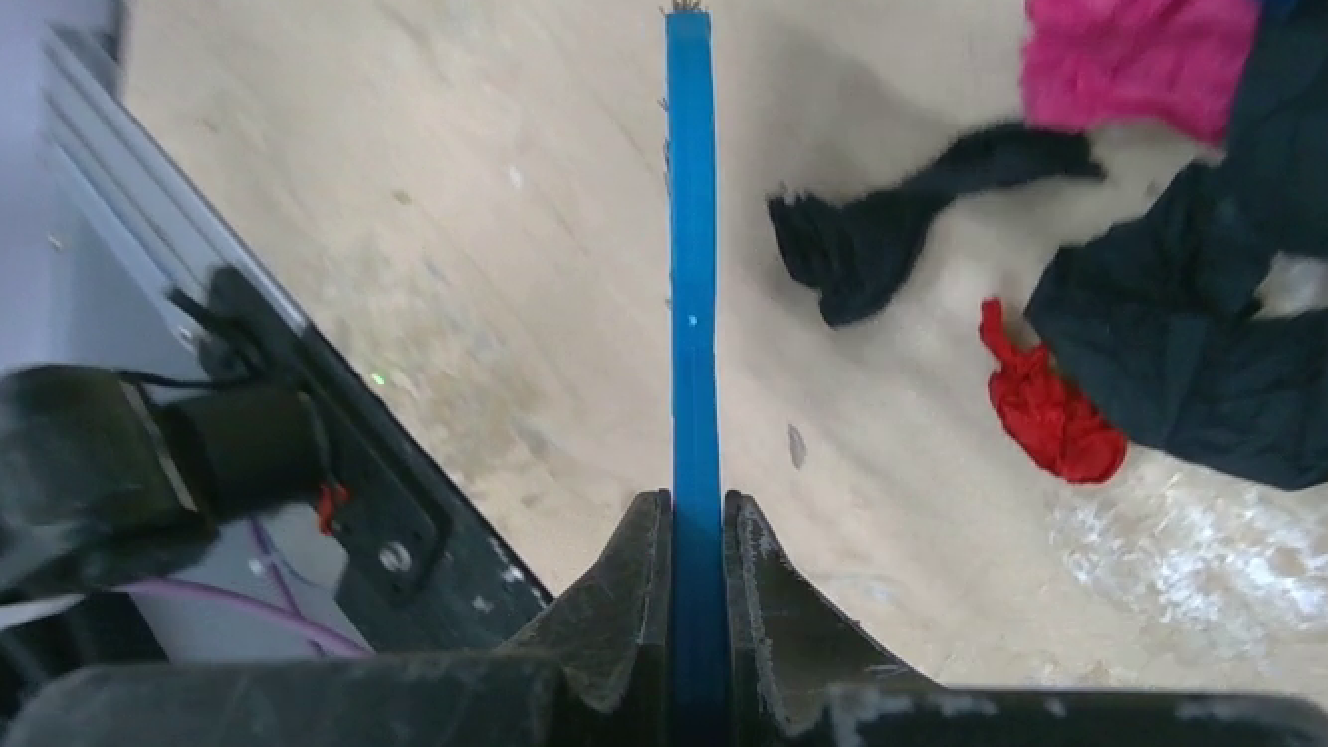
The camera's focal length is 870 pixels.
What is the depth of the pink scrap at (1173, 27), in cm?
18.4
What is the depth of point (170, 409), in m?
0.373
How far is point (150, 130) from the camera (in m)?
0.474
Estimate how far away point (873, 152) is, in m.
0.243
